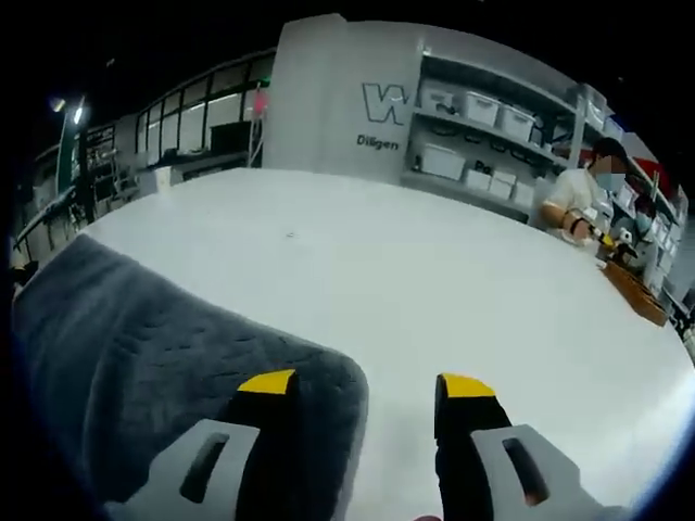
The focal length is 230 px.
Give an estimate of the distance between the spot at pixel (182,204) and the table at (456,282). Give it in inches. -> Approx. 23.4 inches.
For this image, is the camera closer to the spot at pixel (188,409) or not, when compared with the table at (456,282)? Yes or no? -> Yes.
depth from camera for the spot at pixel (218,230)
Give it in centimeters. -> Approx. 31.3 centimeters.
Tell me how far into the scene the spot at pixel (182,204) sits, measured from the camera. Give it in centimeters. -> Approx. 41.7 centimeters.
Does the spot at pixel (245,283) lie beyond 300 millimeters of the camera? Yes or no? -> No.
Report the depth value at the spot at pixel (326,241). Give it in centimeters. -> Approx. 32.1 centimeters.
